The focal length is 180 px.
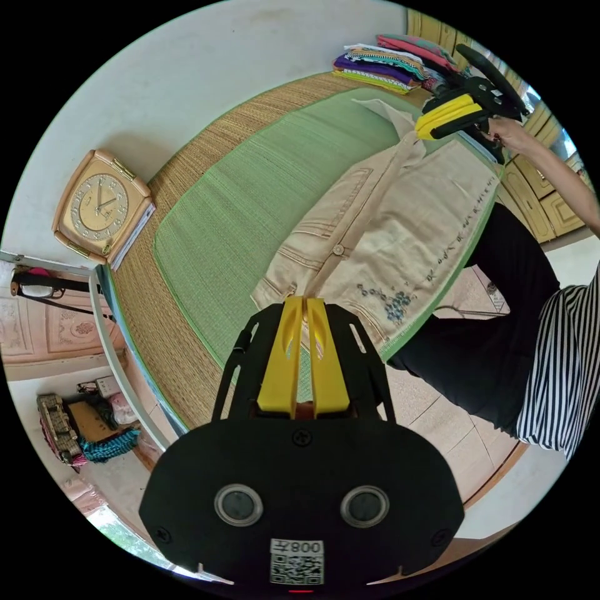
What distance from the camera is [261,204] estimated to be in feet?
1.388

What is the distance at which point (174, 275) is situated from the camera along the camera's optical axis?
459mm

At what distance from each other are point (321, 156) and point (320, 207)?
19.0 cm

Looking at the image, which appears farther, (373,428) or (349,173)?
(349,173)

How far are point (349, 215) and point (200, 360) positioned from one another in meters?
0.553

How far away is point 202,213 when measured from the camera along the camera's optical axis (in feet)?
1.482

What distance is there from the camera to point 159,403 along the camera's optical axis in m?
0.458

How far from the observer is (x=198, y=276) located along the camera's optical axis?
44.8 cm

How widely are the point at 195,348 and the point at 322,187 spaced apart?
562mm

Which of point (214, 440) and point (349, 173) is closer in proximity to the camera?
point (214, 440)

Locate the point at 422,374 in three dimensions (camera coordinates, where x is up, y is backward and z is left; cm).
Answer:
(-16.3, -35.1, -28.6)

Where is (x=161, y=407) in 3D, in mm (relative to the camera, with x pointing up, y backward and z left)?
(-375, -456, 528)

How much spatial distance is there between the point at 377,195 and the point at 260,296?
1.298 feet

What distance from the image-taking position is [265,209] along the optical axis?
16.57 inches

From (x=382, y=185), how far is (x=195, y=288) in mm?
591

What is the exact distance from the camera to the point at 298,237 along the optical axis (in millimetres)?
407

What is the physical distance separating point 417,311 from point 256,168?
59.3 centimetres

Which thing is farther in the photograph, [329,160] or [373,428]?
[329,160]

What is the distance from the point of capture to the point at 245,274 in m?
0.430

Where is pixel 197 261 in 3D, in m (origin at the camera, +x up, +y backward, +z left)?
(0.130, -0.450, 0.311)

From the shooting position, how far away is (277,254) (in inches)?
16.31
